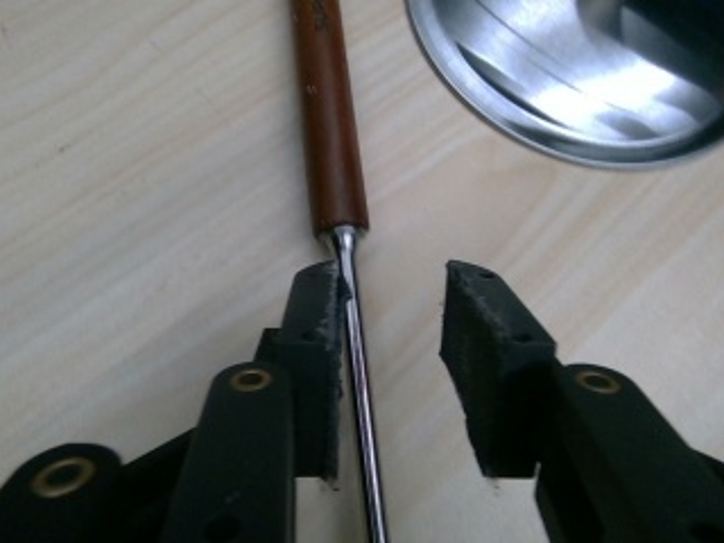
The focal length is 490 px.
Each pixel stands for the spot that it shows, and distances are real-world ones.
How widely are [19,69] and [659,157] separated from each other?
0.227 m

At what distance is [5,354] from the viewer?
0.138m

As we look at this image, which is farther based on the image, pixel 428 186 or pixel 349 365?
pixel 428 186

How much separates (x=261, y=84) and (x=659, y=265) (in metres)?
0.151

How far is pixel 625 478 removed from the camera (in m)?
0.053

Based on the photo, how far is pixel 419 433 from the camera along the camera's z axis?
145 millimetres

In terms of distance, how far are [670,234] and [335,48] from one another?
13.3cm

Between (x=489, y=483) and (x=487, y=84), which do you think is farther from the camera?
(x=487, y=84)

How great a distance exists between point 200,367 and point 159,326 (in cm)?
1.8

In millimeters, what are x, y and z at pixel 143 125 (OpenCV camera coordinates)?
(-73, -49, 163)

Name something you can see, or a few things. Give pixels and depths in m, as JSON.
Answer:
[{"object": "handle", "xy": [329, 111], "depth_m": 0.158}, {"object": "shaft", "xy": [358, 374], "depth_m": 0.138}]

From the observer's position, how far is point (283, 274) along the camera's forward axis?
0.155m

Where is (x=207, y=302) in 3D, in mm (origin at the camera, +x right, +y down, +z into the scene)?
(-47, 9, 150)

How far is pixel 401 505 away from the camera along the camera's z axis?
5.47 inches

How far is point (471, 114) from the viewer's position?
0.178 metres

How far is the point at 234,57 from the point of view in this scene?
174 millimetres

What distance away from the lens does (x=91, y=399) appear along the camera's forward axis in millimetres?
138
